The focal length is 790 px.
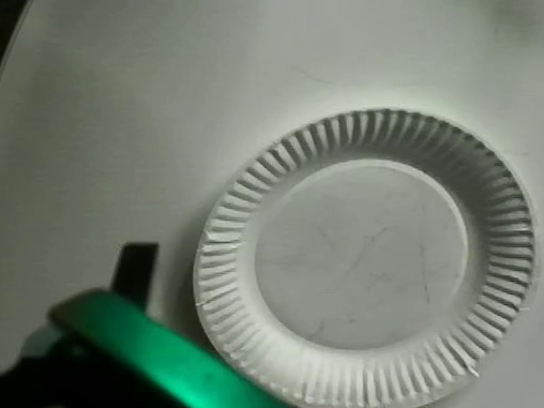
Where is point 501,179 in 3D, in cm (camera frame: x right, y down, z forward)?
(14.5, -1.6, 50.7)

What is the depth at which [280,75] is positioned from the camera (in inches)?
18.97

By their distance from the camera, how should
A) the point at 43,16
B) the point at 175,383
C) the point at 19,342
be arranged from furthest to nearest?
the point at 19,342, the point at 43,16, the point at 175,383

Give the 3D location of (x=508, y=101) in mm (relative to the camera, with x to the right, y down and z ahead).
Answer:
(146, -64, 496)

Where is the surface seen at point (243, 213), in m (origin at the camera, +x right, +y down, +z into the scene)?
(-0.019, 0.006, 0.510)

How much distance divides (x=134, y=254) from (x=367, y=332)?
0.425 metres

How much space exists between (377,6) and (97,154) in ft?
0.644

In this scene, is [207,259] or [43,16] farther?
[207,259]

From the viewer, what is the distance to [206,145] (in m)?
0.498

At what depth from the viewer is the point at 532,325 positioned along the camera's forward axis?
56.6 cm

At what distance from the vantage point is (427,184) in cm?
51.6

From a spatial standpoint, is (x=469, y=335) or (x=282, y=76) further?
(x=469, y=335)

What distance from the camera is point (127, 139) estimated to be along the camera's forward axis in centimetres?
49.3

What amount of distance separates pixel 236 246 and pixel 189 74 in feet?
0.393

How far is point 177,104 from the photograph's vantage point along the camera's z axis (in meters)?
0.486

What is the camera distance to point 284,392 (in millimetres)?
564

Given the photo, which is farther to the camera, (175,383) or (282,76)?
(282,76)

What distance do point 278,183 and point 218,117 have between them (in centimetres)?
5.8

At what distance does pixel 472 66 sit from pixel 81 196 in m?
0.260

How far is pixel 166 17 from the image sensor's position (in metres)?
0.463

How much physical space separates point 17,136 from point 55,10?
85mm

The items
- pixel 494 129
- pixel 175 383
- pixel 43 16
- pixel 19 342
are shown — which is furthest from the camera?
pixel 19 342

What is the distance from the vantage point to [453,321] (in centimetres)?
55.6
